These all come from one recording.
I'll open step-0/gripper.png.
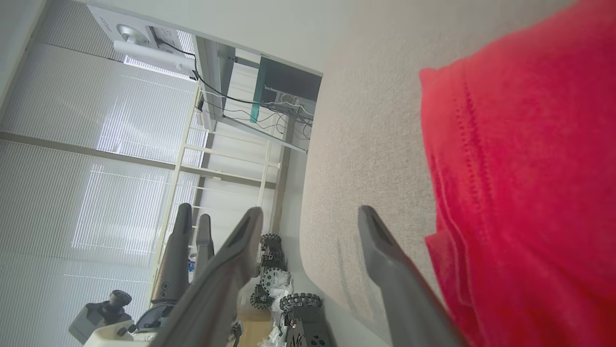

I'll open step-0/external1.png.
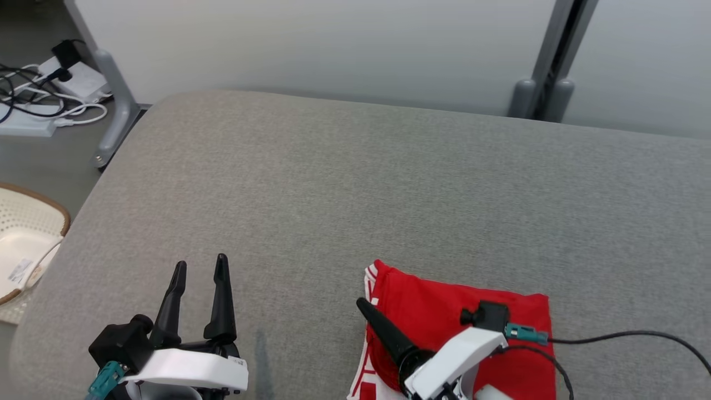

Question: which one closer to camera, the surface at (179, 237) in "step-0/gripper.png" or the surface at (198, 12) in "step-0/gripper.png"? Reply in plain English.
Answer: Of the surface at (198, 12) in "step-0/gripper.png" and the surface at (179, 237) in "step-0/gripper.png", the one nearer the lens is the surface at (179, 237) in "step-0/gripper.png".

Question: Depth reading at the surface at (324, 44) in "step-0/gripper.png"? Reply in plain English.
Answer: The distance from the camera to the surface at (324, 44) in "step-0/gripper.png" is 82.8 centimetres.

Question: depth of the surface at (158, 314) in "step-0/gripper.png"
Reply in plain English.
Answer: The surface at (158, 314) in "step-0/gripper.png" sits 17.2 centimetres from the camera.

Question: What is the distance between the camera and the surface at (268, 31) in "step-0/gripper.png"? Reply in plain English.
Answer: Seen from the camera, the surface at (268, 31) in "step-0/gripper.png" lies at a depth of 79.6 centimetres.

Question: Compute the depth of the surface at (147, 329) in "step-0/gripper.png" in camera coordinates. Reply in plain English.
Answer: The image puts the surface at (147, 329) in "step-0/gripper.png" at a depth of 16.6 centimetres.

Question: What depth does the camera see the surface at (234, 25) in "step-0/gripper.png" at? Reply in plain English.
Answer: The range from the camera to the surface at (234, 25) in "step-0/gripper.png" is 78.9 centimetres.

